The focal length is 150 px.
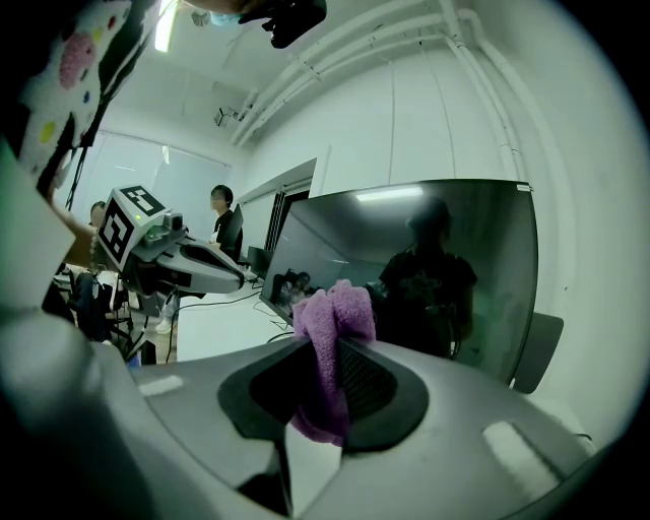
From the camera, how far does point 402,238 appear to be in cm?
24.7

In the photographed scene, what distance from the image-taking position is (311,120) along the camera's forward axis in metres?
1.284

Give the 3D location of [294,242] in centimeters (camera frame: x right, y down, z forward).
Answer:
(-9.0, -5.0, 46.2)

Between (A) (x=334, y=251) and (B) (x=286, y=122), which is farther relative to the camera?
(B) (x=286, y=122)

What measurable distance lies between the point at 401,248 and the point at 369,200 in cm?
13.6

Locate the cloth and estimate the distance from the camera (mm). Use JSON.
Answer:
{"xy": [330, 345], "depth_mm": 95}

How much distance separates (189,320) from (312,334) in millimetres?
587

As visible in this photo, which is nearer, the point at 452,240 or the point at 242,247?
the point at 452,240

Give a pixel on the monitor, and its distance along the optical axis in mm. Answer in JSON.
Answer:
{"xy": [436, 273], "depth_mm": 196}

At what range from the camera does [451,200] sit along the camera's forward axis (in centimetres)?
20.1

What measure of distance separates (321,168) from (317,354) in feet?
3.846

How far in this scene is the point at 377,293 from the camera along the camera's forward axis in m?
0.250

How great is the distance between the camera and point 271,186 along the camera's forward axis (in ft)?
5.798

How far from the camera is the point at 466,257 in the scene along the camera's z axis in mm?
171

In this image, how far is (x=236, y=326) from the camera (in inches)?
18.85

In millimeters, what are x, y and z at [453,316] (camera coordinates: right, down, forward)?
(176, 79, 164)

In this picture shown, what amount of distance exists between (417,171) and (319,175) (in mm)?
662

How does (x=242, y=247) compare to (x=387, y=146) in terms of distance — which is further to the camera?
(x=242, y=247)

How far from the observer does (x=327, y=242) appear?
14.43 inches
